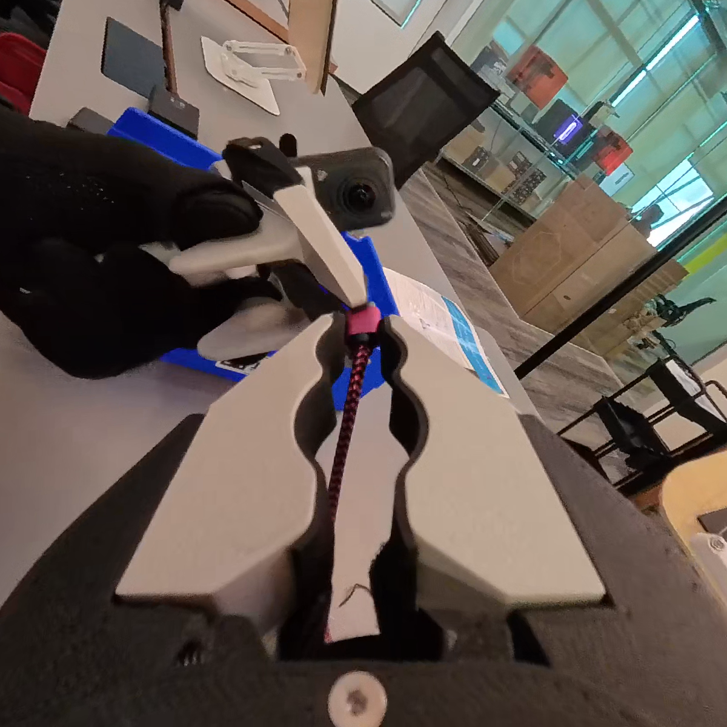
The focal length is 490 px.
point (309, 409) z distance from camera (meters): 0.10
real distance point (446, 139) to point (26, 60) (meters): 1.21
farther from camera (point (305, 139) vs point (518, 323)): point (518, 323)
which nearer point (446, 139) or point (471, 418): point (471, 418)
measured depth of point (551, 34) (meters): 4.98
